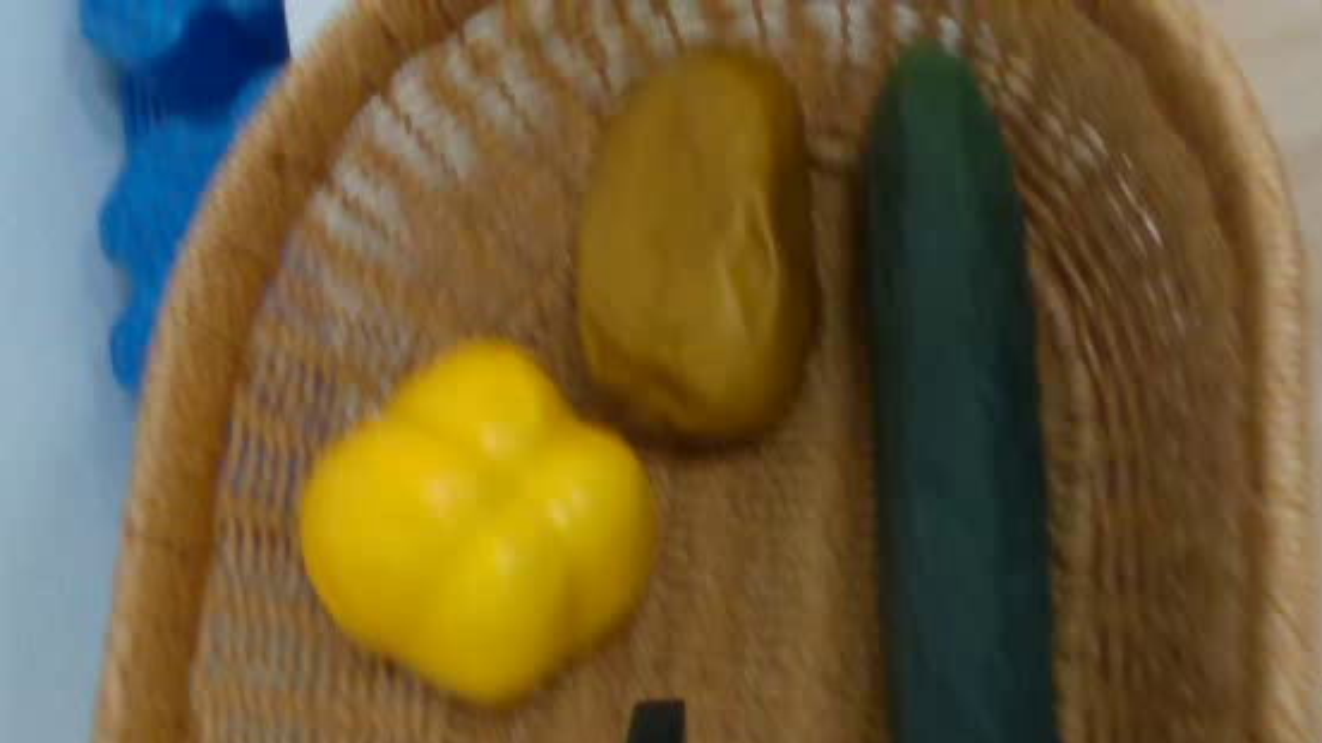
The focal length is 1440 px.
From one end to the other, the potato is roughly 3.8 in.
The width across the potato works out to 2.2 in.
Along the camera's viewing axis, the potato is 13.3 in out.
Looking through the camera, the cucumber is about 12.0 in away.
